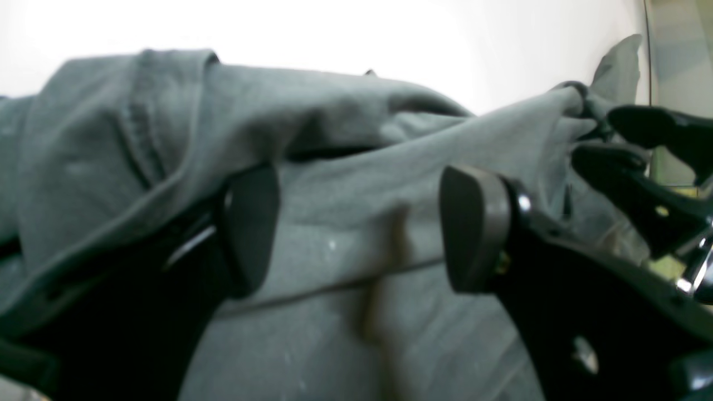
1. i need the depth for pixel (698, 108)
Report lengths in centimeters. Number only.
49.4
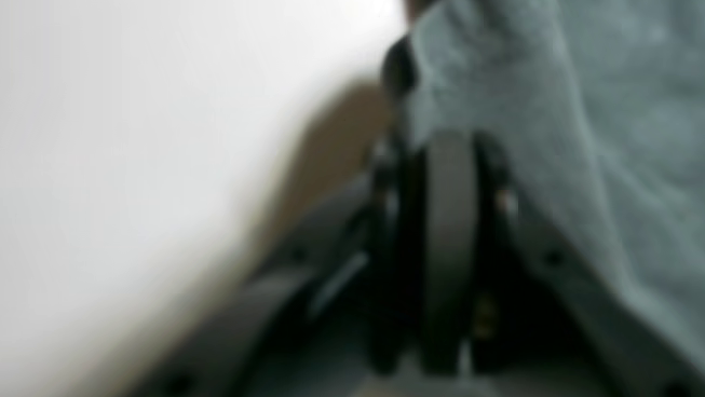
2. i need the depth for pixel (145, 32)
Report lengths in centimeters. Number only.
12.1
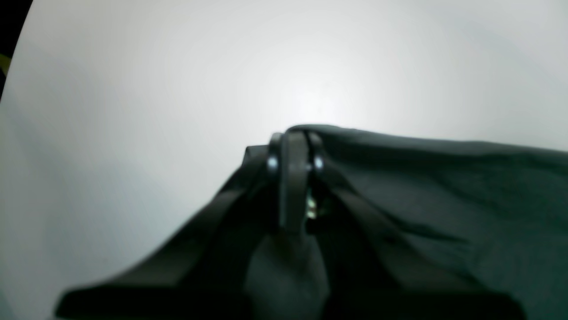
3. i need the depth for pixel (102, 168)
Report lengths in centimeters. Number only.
19.2
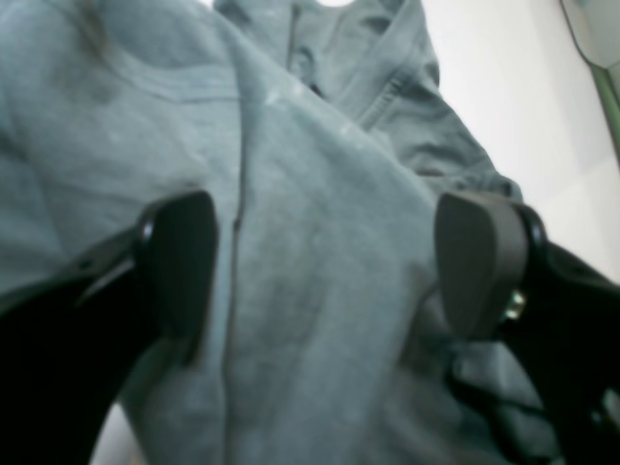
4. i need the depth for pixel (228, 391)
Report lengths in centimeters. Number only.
12.5
